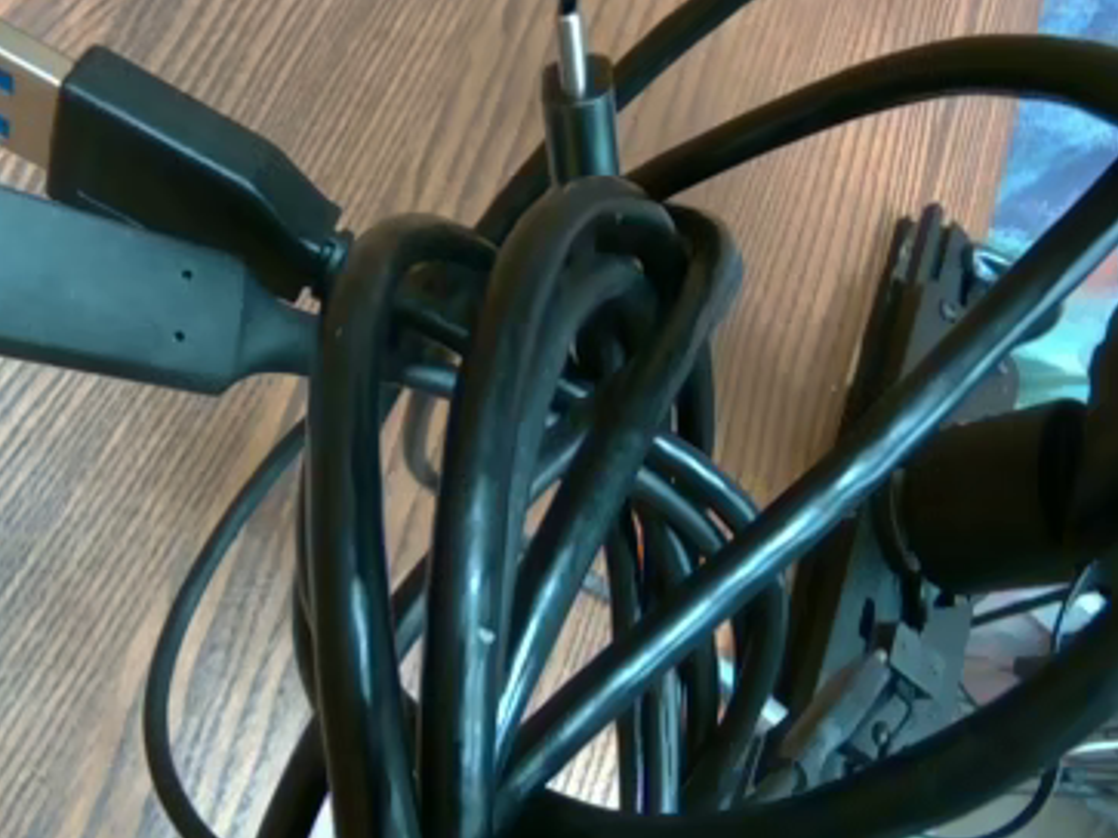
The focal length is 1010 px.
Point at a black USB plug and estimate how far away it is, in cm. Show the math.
Location: (60, 288)
Edge pixels: (35, 359), (65, 208)
Size in pixels = √((65 - 35)² + (359 - 208)²) = 154 px
Real size ≈ 1.3 cm
Depth = focal length · real size / size in pixels = 1010 · 1.3 / 154 = 8.5 cm
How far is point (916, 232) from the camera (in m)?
0.44
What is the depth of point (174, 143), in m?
0.09
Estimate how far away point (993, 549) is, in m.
0.33
